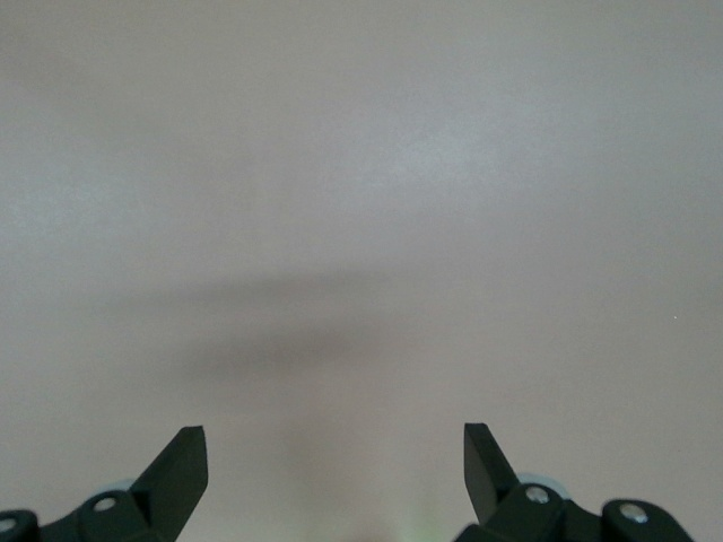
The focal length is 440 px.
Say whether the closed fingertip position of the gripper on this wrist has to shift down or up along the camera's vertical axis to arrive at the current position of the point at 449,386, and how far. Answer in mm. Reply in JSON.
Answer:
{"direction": "down", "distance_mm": 109}

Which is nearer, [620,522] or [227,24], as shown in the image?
[620,522]

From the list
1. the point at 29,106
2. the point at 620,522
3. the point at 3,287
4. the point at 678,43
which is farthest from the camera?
the point at 3,287

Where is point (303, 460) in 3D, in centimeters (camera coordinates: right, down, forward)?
(-9.4, 28.9, 67.2)

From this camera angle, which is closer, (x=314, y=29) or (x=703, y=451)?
(x=314, y=29)

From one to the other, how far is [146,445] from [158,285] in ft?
0.844

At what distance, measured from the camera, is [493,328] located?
629 mm

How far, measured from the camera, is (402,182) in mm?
602

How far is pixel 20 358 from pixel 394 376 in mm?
566

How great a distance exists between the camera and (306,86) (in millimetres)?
585

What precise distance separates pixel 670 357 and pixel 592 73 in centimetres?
41.4

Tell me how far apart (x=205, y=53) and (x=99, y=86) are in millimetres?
154

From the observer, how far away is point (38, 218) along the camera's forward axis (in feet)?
2.044

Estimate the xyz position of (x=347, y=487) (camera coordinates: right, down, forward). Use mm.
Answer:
(-26, 334, 677)

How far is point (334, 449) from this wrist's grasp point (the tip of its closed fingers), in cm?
54.7

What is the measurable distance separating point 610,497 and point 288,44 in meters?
0.811

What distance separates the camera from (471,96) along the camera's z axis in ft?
1.903

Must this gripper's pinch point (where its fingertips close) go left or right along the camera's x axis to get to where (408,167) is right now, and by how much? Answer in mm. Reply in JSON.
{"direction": "right", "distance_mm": 71}

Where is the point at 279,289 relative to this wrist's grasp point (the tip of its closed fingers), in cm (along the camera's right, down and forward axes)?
(-11.1, -3.5, 46.6)

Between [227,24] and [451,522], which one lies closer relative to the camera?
[227,24]

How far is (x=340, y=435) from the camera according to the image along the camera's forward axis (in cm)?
66.4

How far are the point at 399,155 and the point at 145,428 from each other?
0.562 meters

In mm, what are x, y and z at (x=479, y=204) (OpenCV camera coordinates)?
(159, -94, 603)

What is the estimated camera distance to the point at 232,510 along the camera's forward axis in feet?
2.259

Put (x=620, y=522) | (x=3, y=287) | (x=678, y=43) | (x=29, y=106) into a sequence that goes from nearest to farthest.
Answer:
(x=620, y=522) < (x=678, y=43) < (x=29, y=106) < (x=3, y=287)

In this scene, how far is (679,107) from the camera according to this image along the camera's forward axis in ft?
1.880

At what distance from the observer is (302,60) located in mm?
580
